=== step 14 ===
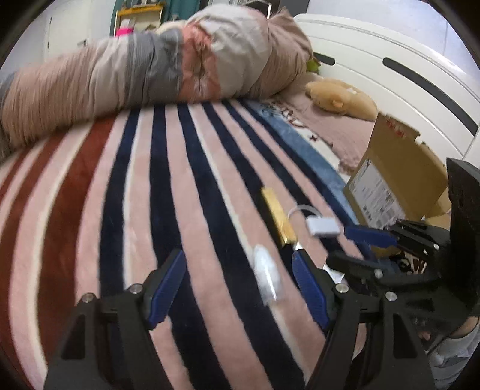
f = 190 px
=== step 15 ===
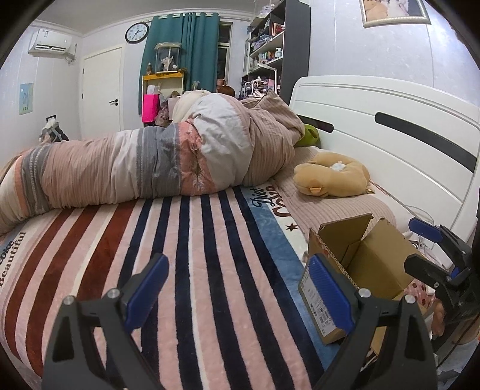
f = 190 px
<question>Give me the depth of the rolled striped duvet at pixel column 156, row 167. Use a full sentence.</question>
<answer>The rolled striped duvet at pixel column 156, row 167 is at a depth of 54.6 cm.</answer>
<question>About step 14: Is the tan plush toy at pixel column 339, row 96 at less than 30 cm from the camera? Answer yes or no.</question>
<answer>No</answer>
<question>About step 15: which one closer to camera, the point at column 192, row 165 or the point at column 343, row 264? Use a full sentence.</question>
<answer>Of the two, the point at column 192, row 165 and the point at column 343, row 264, the one nearest the camera is the point at column 343, row 264.</answer>
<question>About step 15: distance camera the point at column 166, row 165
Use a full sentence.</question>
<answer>Measured from the camera, the point at column 166, row 165 is 55.9 cm away.</answer>
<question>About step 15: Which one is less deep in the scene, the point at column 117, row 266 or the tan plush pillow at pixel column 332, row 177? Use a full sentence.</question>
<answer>Of the tan plush pillow at pixel column 332, row 177 and the point at column 117, row 266, the one nearer the lens is the point at column 117, row 266.</answer>
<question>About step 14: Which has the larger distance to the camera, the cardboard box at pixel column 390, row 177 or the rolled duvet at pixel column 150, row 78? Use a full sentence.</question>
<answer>Checking the cardboard box at pixel column 390, row 177 against the rolled duvet at pixel column 150, row 78, the farther from the camera turns out to be the rolled duvet.</answer>
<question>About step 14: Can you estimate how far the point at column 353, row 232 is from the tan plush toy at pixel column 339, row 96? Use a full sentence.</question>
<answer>The distance of the tan plush toy at pixel column 339, row 96 from the point at column 353, row 232 is about 44.3 cm.</answer>
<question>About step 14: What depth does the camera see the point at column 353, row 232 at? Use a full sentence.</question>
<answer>Measured from the camera, the point at column 353, row 232 is 16.1 cm away.</answer>
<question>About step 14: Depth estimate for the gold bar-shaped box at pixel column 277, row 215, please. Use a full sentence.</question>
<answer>From the lens, the gold bar-shaped box at pixel column 277, row 215 is about 22.7 cm away.</answer>
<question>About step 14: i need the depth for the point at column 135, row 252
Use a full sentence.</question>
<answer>Looking through the camera, the point at column 135, row 252 is about 17.1 cm away.</answer>
